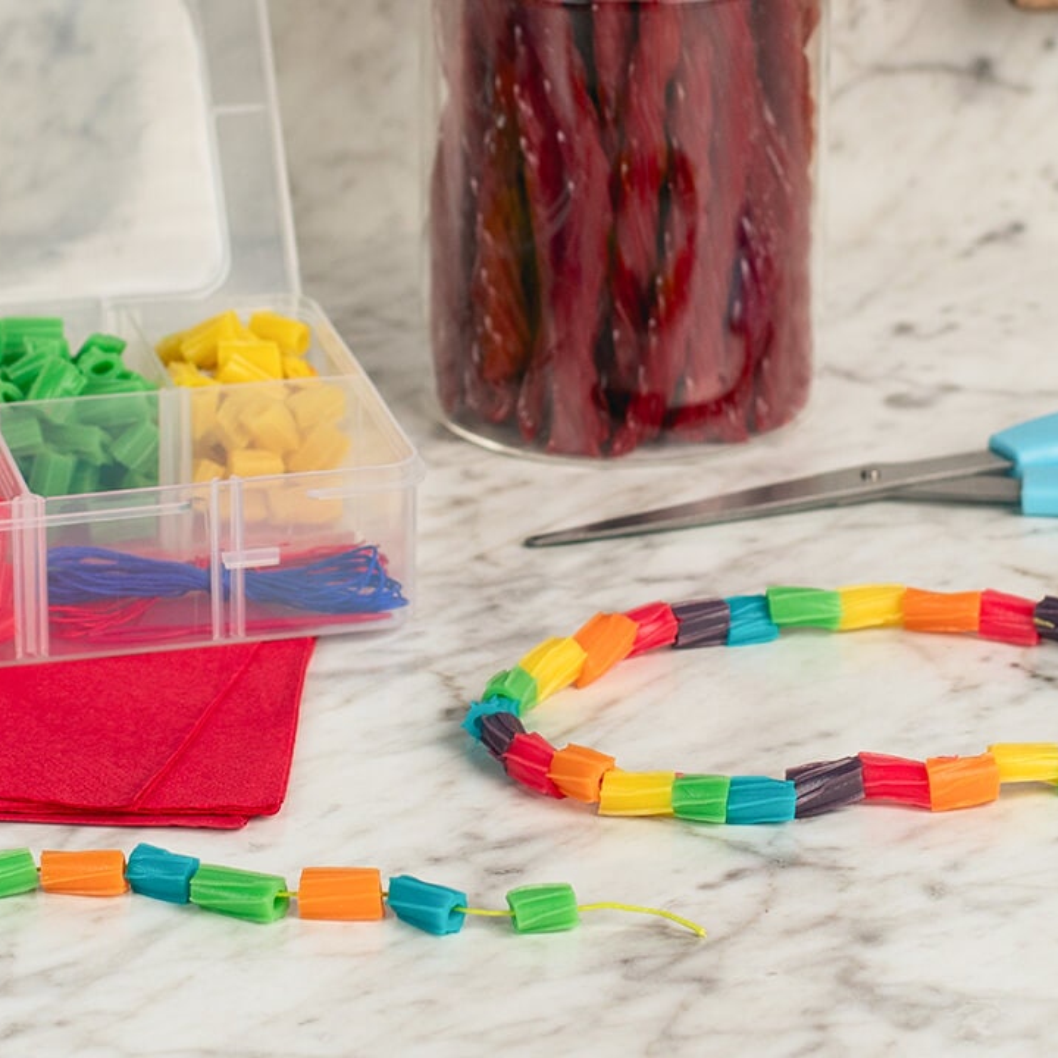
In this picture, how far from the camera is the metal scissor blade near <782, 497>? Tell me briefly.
From the viewpoint of this photo, the metal scissor blade near <782, 497> is 77.2 centimetres away.

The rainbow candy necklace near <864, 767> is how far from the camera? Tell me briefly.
From the viewpoint of this photo, the rainbow candy necklace near <864, 767> is 65.2 centimetres away.

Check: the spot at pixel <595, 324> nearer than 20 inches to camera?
no

